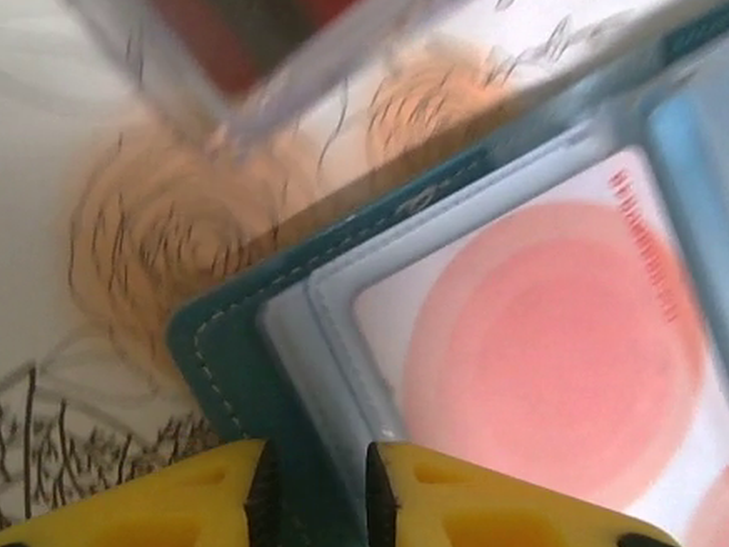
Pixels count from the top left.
Operator: distance from camera to the white credit card seen at <541, 349>?
a. 229 millimeters
b. 1101 millimeters
c. 502 millimeters
d. 104 millimeters
Robot: d. 104 millimeters
Operator: Tell me the distance between the white credit card seen at <541, 349> and the spot at pixel <396, 129>.
a. 21 millimeters
b. 41 millimeters
Robot: b. 41 millimeters
Operator: Along the viewing direction, how far away is the spot at pixel <132, 456>?
a. 141 millimeters
b. 92 millimeters
Robot: b. 92 millimeters
Operator: Need depth of the spot at pixel <396, 129> from the camera.
a. 191 millimeters
b. 352 millimeters
c. 104 millimeters
d. 647 millimeters
Robot: c. 104 millimeters
Operator: If I drew a straight line from the spot at pixel <132, 456> to the spot at pixel <412, 45>, how long would it be?
a. 39 millimeters
b. 146 millimeters
c. 76 millimeters
Robot: c. 76 millimeters
